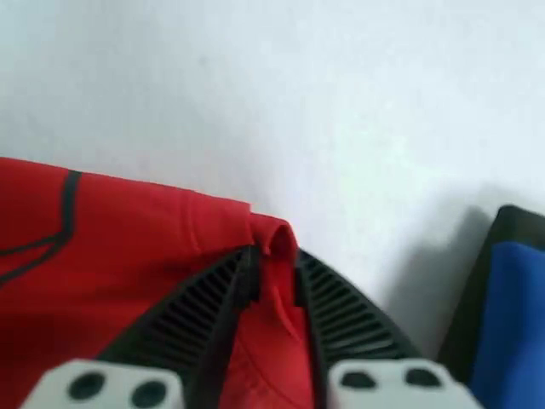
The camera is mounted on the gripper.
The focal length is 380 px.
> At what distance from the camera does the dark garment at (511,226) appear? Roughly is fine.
The camera is 14 centimeters from the dark garment at (511,226).
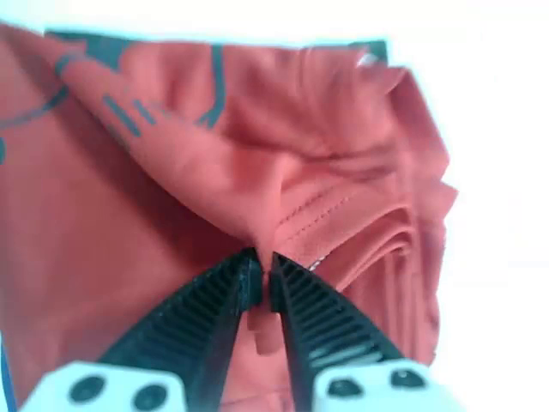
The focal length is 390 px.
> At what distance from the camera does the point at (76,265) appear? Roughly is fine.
The camera is 15 centimeters from the point at (76,265).
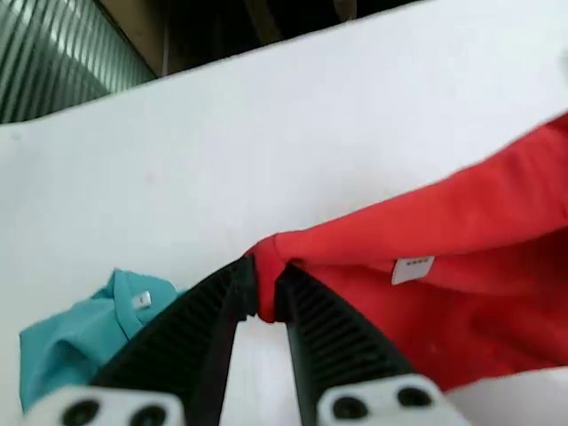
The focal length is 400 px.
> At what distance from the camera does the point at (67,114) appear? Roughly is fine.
The camera is 59 centimeters from the point at (67,114).
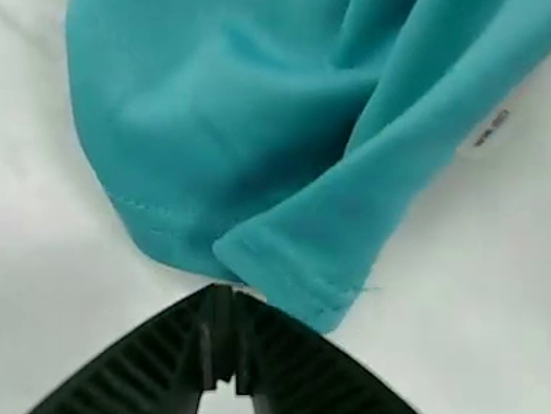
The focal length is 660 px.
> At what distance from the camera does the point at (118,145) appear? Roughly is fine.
The camera is 17 centimeters from the point at (118,145).
